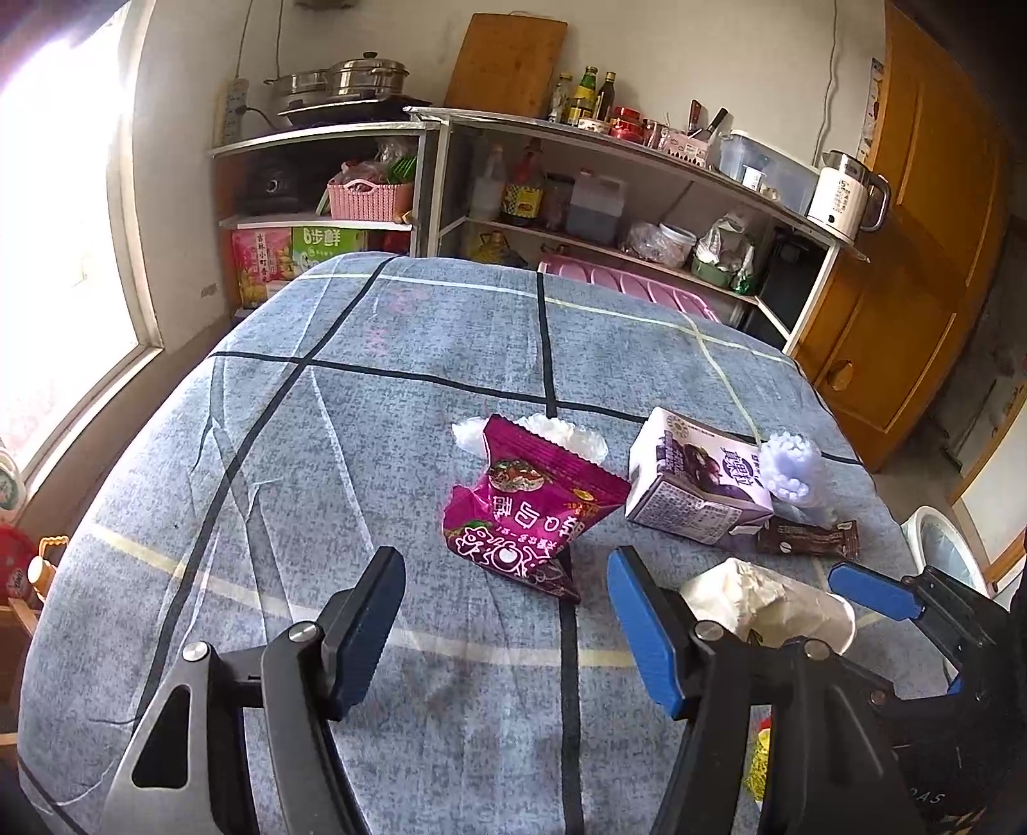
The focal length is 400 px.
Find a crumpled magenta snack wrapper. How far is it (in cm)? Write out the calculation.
Location: (526, 514)
Endpoints: (495, 573), (555, 443)
Apparent span = sqrt((555 - 495)**2 + (573 - 443)**2) = 143 px
Actual span ~ 5.5 cm
Distance from the camera = focal length * actual span / apparent span = 400 * 5.5 / 143 = 15.4 cm
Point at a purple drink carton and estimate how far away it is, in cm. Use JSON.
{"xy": [696, 494], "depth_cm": 16.3}
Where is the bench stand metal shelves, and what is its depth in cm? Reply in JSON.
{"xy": [642, 160], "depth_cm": 73.0}
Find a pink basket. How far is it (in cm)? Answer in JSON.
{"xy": [369, 199], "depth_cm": 76.1}
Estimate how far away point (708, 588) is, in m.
0.137
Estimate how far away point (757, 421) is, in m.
0.276
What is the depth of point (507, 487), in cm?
14.9
